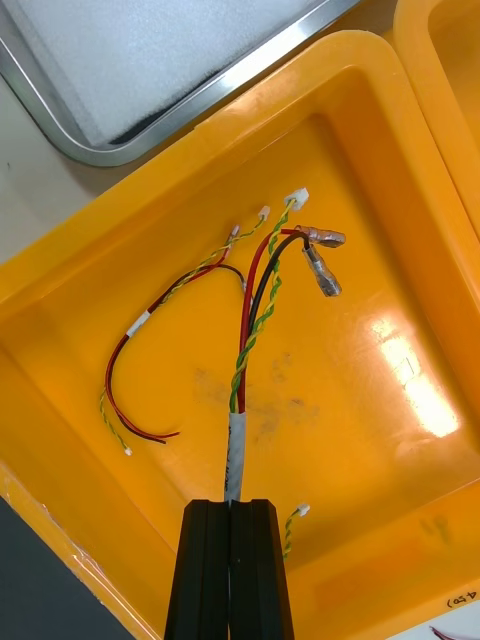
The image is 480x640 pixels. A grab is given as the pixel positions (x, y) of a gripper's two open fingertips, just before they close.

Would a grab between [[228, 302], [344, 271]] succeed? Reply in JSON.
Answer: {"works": true}

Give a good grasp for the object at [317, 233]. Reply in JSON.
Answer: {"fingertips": [[245, 248], [345, 295]]}

